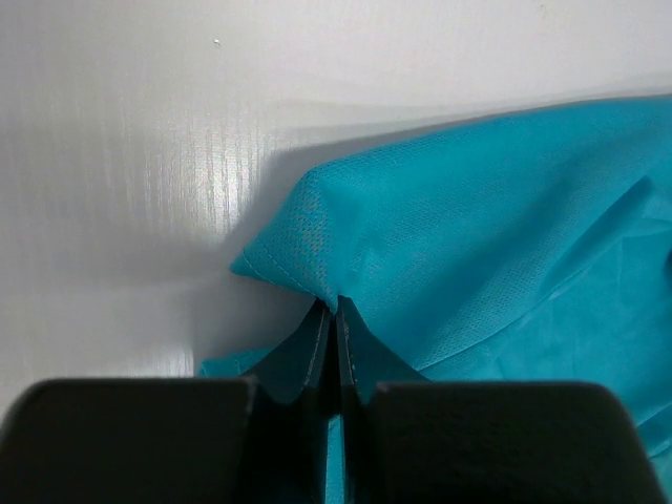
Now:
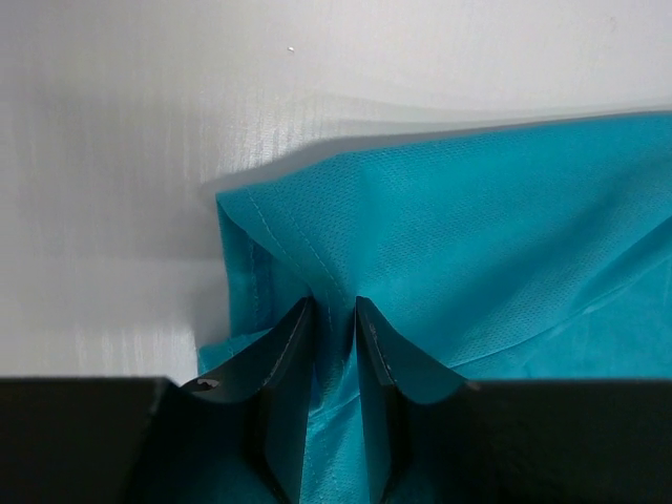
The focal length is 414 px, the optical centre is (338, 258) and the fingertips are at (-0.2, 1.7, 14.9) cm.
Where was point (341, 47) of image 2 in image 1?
[281, 46]
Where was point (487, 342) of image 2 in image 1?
[461, 338]
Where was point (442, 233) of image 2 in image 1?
[409, 232]
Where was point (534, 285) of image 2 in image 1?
[502, 275]
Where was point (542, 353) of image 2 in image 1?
[513, 343]
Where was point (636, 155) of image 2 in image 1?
[583, 142]
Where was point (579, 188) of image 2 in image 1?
[533, 177]
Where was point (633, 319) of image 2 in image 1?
[593, 301]
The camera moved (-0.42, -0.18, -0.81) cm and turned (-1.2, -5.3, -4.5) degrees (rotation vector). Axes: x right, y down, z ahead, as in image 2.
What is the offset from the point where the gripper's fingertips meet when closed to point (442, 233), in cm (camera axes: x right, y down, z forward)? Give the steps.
Match in image 1: (409, 232)
Lens distortion: small
With the camera's turn undone = (409, 232) rotated by (1.2, 5.3, 4.5) degrees = (451, 230)
Disparity in x = 451 - 442 = 9 px, too small to triangulate
Depth by eye: about 16.8 cm
Right of the camera = (x - centre x) * depth / focal length = (442 - 338) * 16.8 / 414 = 4.2 cm
Down from the camera = (y - centre y) * depth / focal length = (233 - 258) * 16.8 / 414 = -1.0 cm
From the fingertips = (right, down, depth) - fingertips = (4.2, -1.0, 16.8) - (-0.2, 1.7, 14.9) = (4.4, -2.7, 1.9) cm
Between the fingers? no
